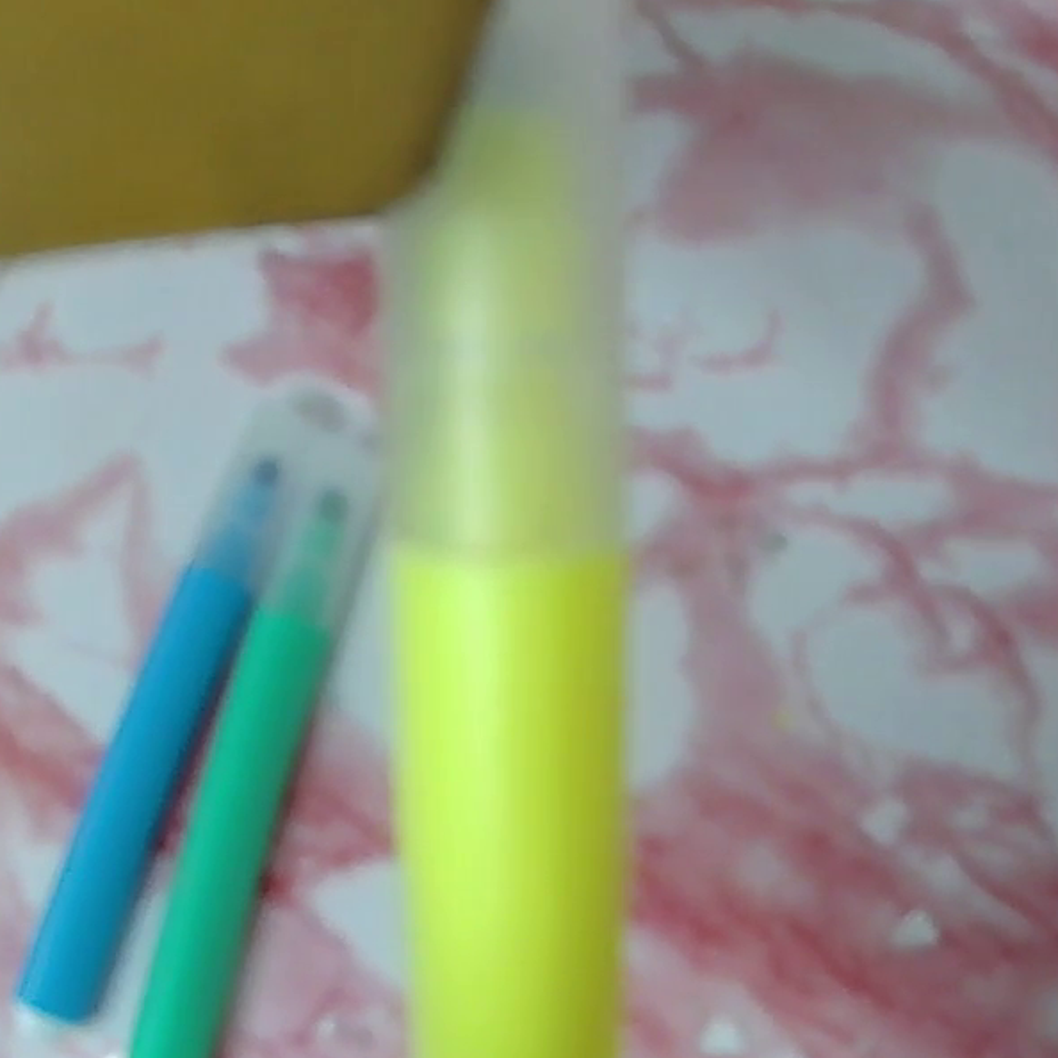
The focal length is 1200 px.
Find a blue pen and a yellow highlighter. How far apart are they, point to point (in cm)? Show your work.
Blue pen: at (66, 973), depth ≈ 20.8 cm
Yellow highlighter: at (501, 257), depth ≈ 6.4 cm
Gap in the image plane ≈ 11.9 cm
Depth gap = 20.8 - 6.4 = 14.4 cm
Distance = sqrt(gap in the image plane^2 + depth gap^2) = sqrt(11.9^2 + 14.4^2) = 18.7 cm
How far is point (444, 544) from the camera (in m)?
0.067
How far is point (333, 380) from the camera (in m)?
0.240
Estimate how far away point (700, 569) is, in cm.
21.2
